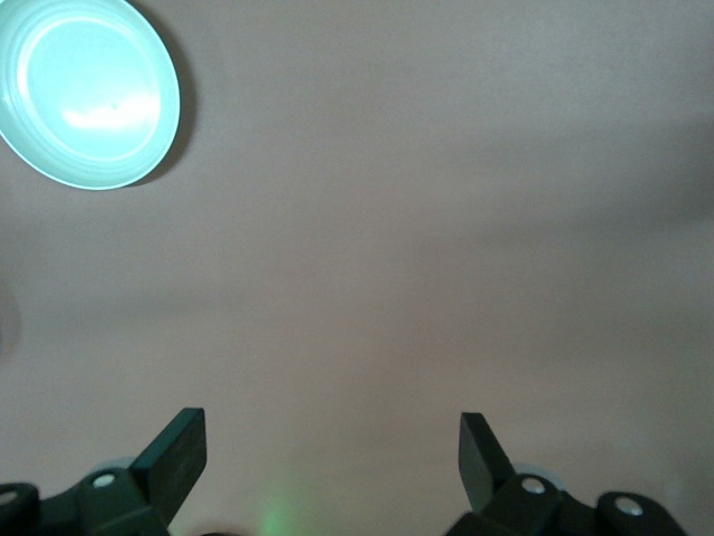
| measured depth of pixel (280, 241) | 517 mm. |
| measured depth of pixel (470, 264) | 533 mm. |
| measured depth of pixel (577, 443) | 624 mm. |
| measured depth of pixel (279, 183) | 495 mm. |
| measured depth of pixel (384, 222) | 513 mm. |
| measured depth of pixel (662, 27) | 456 mm. |
| viewer distance to pixel (646, 518) | 92 mm. |
